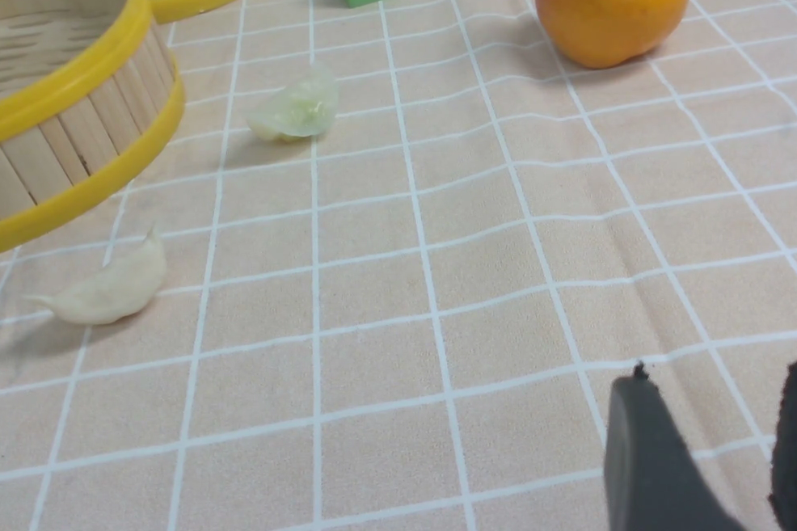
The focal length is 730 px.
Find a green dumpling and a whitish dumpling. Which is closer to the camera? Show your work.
Green dumpling: at (295, 108), depth ≈ 39.4 cm
Whitish dumpling: at (110, 289), depth ≈ 30.1 cm
Depths: 30.1 < 39.4
Closer: whitish dumpling
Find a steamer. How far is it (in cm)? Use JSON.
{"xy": [16, 111], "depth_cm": 32.8}
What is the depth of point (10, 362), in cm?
30.3
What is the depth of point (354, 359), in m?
0.28
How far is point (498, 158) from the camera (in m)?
0.36
